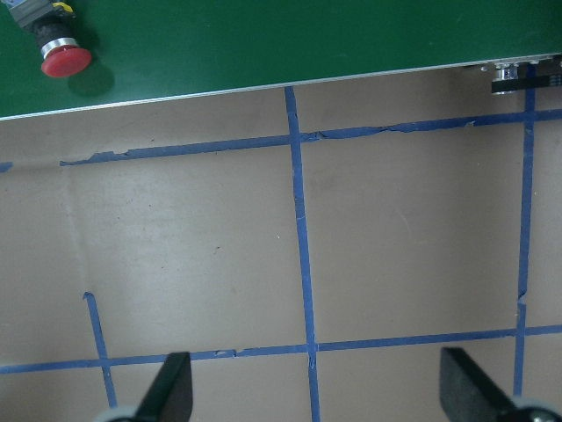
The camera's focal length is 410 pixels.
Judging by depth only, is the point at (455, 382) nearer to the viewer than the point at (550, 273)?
Yep.

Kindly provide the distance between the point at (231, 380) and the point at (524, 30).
They're about 459 mm apart.

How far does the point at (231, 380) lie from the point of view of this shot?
The depth is 485 mm.

